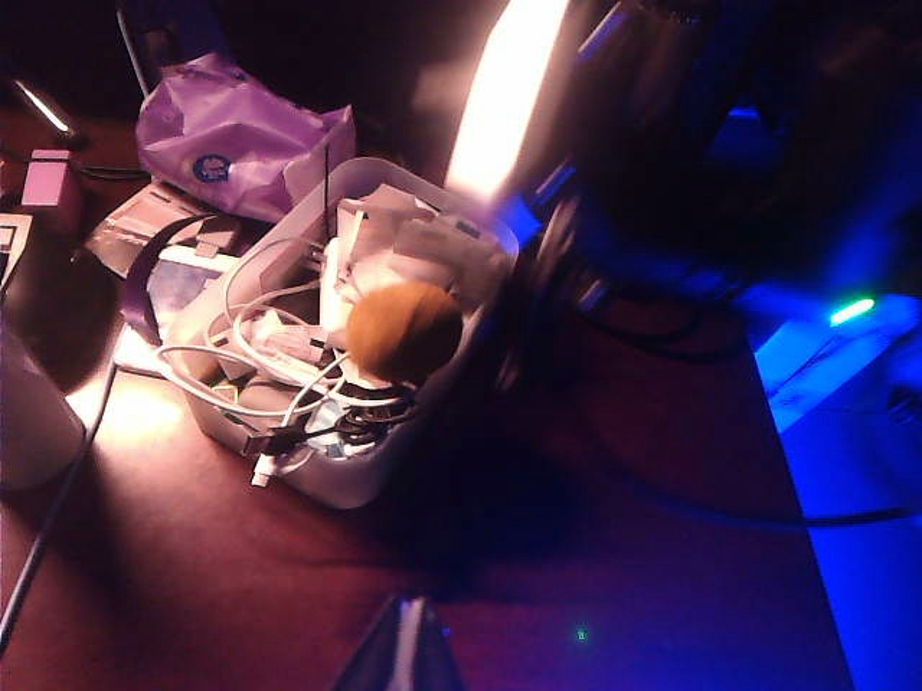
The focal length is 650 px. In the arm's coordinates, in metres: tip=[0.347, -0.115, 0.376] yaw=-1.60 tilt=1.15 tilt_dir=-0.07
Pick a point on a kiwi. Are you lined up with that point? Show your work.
Kiwi: at (405, 328)
Spot straight below the gripper: below the image
Error right in the image: about -0.010 m
Error up in the image: about 0.198 m
Image right, in the arm's axes = (cos(yaw), sin(yaw)) = (cos(-1.60), sin(-1.60)) = (-0.029, -1.000)
Image up, in the arm's axes = (-sin(yaw), cos(yaw)) = (1.000, -0.029)
Move = error right * image right + error up * image up = -0.010 * (-0.029, -1.000) + 0.198 * (1.000, -0.029) = (0.198, 0.004) m
New position = tip + move = (0.347, -0.115) + (0.198, 0.004) = (0.545, -0.111) m
Distance to move = sqrt(0.198^2 + 0.004^2) = 0.198 m
Lined up (within 0.02 m)? 0.198 >= 0.02, so no
